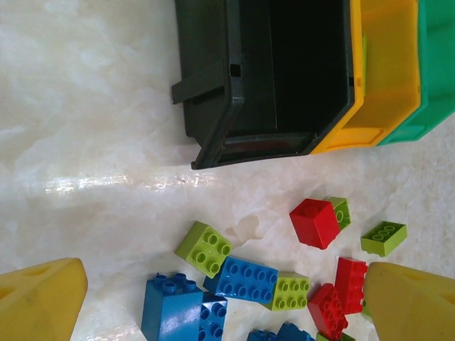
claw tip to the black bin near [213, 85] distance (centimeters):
11
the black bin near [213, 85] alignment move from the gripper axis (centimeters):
left 1 and up 5
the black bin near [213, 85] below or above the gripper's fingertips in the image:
above
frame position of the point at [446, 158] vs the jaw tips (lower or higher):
higher
